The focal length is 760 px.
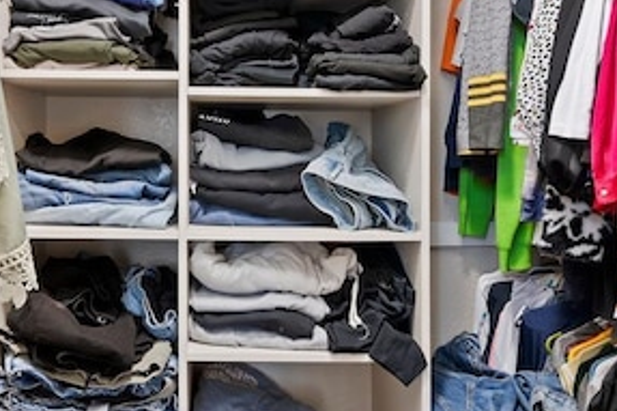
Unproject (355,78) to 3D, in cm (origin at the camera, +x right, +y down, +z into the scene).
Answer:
(9, -25, 152)

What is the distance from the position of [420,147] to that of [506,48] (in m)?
0.25

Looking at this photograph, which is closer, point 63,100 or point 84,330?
point 84,330

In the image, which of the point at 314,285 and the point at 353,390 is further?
the point at 353,390

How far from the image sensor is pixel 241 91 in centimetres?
151

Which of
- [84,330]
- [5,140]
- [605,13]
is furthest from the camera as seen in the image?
[84,330]

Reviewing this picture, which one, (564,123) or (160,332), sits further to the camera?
(160,332)

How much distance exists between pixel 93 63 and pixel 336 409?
3.47 ft

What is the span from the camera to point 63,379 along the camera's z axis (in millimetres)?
1502

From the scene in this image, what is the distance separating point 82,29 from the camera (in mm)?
1477

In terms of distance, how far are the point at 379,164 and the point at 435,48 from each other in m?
0.32

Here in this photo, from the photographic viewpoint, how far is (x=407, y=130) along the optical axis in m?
1.64

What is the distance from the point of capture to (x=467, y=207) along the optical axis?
174 cm

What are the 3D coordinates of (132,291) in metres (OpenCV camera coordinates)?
(-0.38, 0.18, 1.62)

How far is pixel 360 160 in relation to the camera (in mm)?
1682

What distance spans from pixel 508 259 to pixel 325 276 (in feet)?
1.21

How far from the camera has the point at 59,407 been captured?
59.6 inches

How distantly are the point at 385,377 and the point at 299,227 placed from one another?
1.61 ft

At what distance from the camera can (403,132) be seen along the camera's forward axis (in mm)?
1671

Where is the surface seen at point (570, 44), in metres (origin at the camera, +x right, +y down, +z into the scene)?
(0.42, -0.26, 1.26)

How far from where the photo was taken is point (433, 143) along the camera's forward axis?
1.86 m

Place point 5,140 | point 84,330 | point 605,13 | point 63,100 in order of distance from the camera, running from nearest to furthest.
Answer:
point 5,140 < point 605,13 < point 84,330 < point 63,100

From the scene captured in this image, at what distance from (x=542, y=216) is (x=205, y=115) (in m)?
0.71
